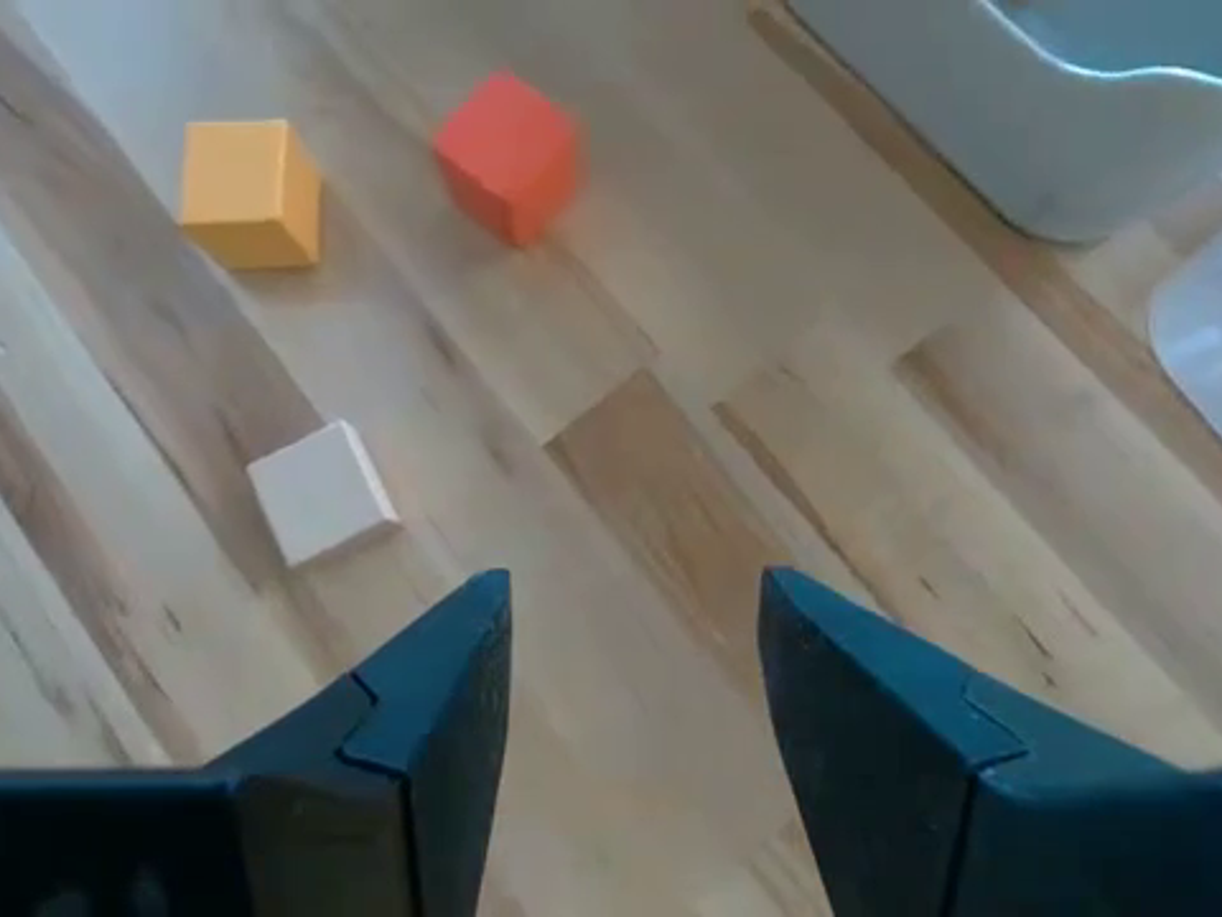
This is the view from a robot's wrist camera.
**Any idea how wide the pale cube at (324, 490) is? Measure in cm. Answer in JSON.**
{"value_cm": 3.2}

